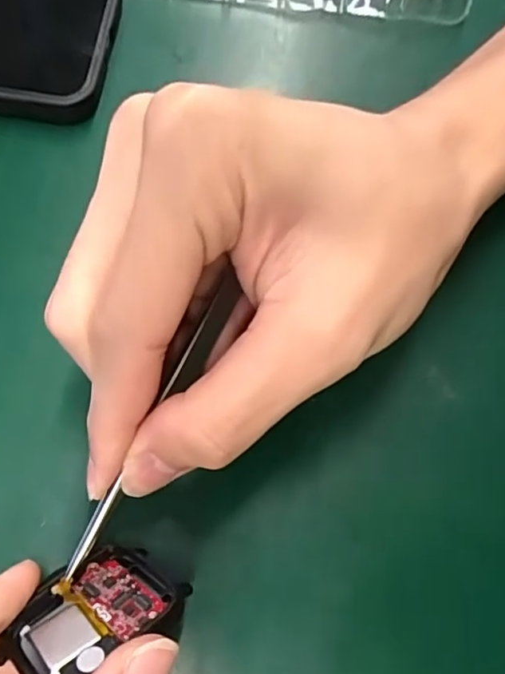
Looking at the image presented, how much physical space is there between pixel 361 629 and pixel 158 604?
2.55 inches

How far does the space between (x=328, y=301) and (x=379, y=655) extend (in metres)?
0.105

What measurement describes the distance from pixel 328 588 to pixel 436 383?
0.079m

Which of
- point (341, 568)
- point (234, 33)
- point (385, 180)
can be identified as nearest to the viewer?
point (385, 180)

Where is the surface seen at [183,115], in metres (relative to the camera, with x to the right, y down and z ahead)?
(-0.016, -0.046, 0.129)

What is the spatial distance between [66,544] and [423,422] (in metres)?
0.121

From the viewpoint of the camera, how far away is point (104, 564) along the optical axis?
5.99 inches

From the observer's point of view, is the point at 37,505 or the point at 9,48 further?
the point at 9,48

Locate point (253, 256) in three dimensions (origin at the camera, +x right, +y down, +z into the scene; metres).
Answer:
(-0.001, -0.018, 0.144)

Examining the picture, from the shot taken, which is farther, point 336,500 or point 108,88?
point 108,88

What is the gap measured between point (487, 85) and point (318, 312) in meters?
0.097

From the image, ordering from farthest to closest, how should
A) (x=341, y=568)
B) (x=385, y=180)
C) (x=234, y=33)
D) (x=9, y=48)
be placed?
(x=234, y=33)
(x=9, y=48)
(x=341, y=568)
(x=385, y=180)

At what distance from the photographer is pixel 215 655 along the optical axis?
151 millimetres

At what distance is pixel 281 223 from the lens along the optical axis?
0.465 feet

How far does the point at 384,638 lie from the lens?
0.163 metres

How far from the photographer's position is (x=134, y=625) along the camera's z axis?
132mm

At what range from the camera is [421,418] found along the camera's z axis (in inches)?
7.62

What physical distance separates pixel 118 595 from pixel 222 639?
1.40 inches

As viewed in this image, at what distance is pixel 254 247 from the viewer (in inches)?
5.61

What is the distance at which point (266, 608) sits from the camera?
16.0cm

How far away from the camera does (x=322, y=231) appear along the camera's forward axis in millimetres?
145

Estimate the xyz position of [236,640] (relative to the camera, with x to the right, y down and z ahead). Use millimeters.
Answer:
(-4, 90, 154)
